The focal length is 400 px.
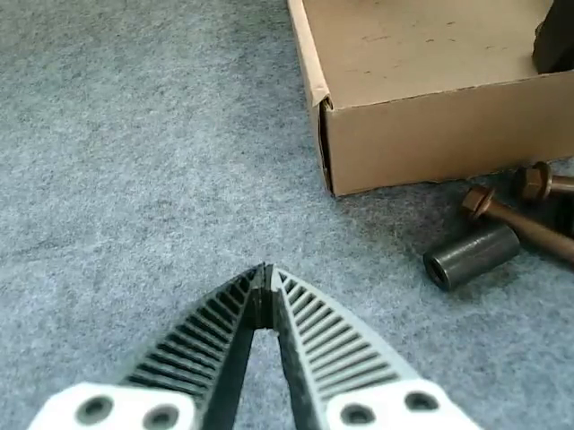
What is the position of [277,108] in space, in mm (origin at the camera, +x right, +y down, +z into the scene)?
(-6, -61, 234)

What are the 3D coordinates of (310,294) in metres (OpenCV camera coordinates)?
(0.006, 0.022, 0.112)

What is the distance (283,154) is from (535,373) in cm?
14.7

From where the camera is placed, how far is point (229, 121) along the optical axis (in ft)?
0.771

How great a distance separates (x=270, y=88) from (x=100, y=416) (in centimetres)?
20.7

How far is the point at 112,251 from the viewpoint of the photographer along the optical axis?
8.03 inches

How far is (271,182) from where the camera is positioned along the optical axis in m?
0.209

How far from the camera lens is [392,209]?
0.190 metres

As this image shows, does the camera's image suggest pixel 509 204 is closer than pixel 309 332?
No

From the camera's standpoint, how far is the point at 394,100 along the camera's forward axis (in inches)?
5.73

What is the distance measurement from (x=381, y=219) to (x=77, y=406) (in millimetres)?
146

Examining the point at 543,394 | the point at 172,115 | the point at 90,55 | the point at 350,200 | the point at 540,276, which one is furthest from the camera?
the point at 90,55

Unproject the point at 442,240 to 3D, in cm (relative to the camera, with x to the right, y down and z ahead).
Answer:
(6.8, 1.1, 17.9)

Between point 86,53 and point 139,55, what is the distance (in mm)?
44

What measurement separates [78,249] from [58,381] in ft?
0.209

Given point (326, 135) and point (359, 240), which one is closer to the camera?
point (326, 135)

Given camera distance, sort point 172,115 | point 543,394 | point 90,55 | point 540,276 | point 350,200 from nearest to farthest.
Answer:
point 543,394 < point 540,276 < point 350,200 < point 172,115 < point 90,55

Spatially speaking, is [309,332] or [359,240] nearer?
[309,332]

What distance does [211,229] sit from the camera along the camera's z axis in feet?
0.657

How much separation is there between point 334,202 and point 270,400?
0.093 m

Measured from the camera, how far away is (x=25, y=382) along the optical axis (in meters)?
0.177

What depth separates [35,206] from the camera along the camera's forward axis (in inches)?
8.95

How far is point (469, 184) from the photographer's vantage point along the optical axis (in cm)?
19.0
